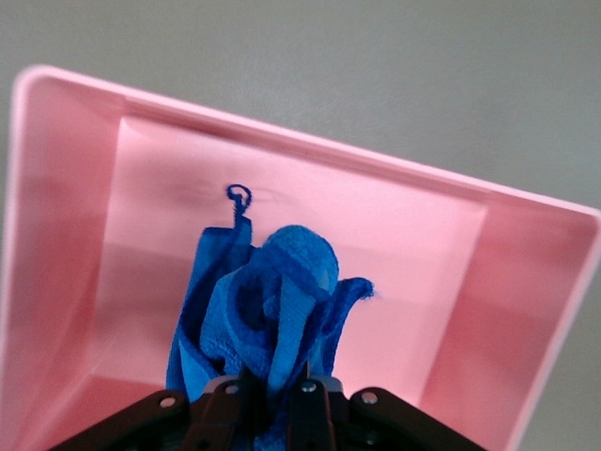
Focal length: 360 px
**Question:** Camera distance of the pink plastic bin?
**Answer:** The depth is 26.7 cm.

